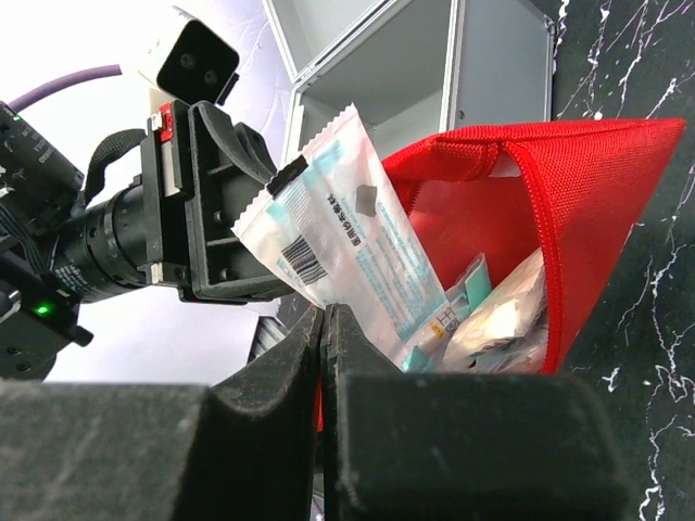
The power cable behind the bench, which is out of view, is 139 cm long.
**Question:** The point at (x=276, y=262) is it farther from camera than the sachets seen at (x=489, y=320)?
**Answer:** No

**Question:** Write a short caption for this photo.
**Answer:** A robot gripper holds a white packet with a barcode over an open red bag.

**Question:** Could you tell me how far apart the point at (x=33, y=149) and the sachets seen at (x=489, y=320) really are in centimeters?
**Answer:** Somewhere around 23.7 centimetres.

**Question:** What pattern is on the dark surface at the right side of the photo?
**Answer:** White marble-like veins

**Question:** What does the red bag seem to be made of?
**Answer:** Woven mesh-like fabric

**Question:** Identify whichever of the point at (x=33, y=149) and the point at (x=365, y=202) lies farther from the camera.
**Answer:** The point at (x=33, y=149) lies farther out.

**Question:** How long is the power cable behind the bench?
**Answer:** The power cable behind the bench is 139 cm long.

